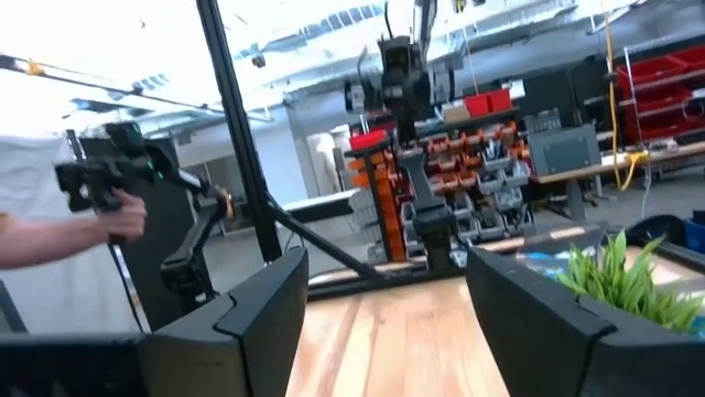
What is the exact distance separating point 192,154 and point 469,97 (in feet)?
14.239

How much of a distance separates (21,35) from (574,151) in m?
4.434

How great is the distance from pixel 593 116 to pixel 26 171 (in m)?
5.380

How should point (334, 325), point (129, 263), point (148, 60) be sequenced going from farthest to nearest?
1. point (148, 60)
2. point (129, 263)
3. point (334, 325)

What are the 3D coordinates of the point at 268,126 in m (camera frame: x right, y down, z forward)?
(-1.275, -1.105, 5.317)

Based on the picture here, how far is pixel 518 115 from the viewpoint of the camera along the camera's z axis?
2.213 metres

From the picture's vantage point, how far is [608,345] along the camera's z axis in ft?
0.181

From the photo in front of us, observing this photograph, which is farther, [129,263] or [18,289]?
[129,263]

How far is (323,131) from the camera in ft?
17.309

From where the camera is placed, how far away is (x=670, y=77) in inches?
157.39

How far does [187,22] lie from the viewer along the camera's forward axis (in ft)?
12.046

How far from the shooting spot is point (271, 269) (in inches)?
3.45

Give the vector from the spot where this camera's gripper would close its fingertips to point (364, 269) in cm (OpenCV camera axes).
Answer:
(1.1, 13.0, 66.4)

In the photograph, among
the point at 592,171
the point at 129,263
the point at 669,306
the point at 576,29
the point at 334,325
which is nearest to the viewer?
the point at 669,306

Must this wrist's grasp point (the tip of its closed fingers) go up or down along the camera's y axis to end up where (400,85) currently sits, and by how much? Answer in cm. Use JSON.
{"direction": "up", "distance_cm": 20.4}

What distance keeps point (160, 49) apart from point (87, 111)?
1225mm

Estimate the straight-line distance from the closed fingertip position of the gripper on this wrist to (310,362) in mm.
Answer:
492

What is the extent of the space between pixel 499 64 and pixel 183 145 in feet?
15.243

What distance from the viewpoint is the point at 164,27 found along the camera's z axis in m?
3.590

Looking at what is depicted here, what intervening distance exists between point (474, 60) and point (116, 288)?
4.860 m

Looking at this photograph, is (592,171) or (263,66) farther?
(263,66)

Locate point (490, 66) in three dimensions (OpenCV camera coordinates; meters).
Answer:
(1.879, -1.841, 4.900)

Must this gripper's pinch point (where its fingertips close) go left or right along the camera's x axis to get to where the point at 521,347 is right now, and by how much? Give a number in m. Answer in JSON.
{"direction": "right", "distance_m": 0.026}

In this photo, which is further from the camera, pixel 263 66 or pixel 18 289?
pixel 263 66

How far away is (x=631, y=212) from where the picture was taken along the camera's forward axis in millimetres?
3215

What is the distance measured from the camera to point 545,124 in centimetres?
454.1

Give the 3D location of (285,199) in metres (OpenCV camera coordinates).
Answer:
(-1.009, -0.025, 5.307)
